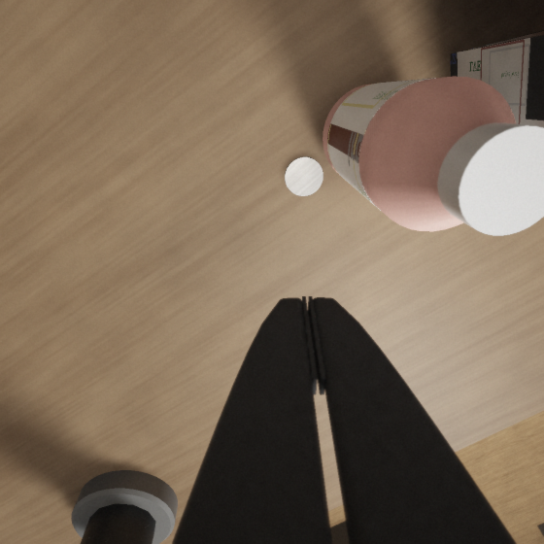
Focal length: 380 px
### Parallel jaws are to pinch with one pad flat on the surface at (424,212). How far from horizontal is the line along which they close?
~29 degrees

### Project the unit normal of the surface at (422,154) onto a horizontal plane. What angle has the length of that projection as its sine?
~61 degrees

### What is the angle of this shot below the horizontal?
~65 degrees

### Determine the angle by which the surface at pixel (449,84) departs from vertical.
~29 degrees

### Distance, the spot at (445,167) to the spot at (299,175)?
~13 cm

